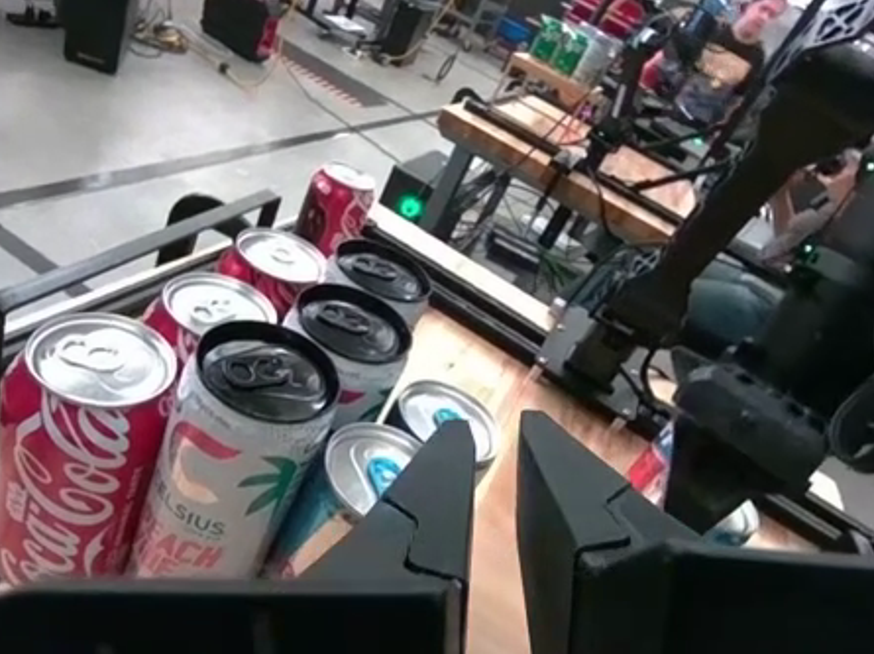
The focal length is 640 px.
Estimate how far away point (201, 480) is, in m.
0.228
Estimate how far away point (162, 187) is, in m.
2.549
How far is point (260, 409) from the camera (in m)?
0.217
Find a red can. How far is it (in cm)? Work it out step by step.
Position in the image: (328, 218)
Edges: (306, 199), (365, 221)
Apparent size = √((365 − 306)² + (221 − 199)²) = 63 px
True size ≈ 6.3 cm
Depth = focal length × true size / apparent size = 640 × 6.3 / 63 = 64.0 cm
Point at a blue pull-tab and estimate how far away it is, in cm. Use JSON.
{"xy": [382, 464], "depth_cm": 24.8}
